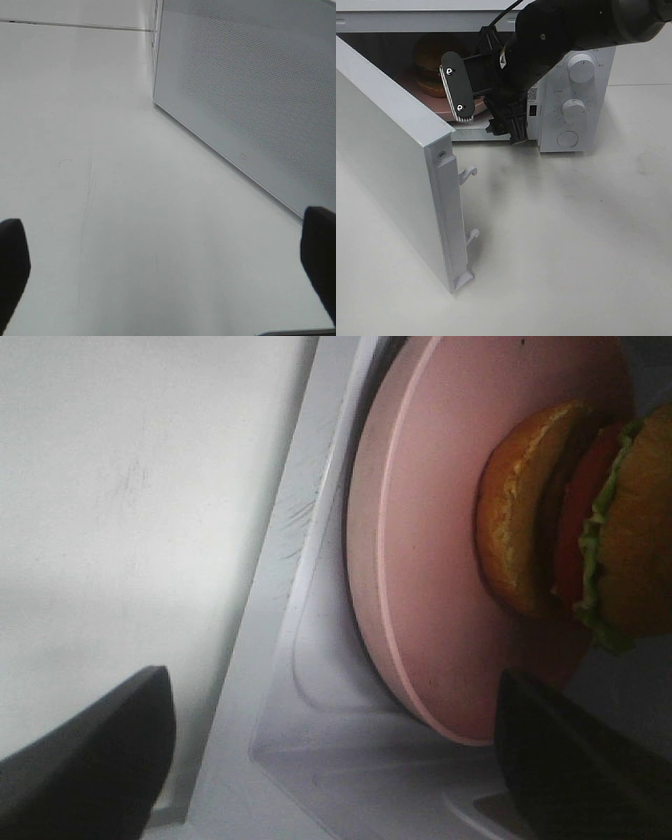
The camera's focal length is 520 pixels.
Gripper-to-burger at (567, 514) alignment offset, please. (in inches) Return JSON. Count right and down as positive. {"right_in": 4.2, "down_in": -0.3}
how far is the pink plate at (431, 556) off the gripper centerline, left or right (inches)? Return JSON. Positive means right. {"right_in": 1.9}
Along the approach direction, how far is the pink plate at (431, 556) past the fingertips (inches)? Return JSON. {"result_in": 5.3}
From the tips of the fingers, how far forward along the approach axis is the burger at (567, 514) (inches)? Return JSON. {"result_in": 5.1}
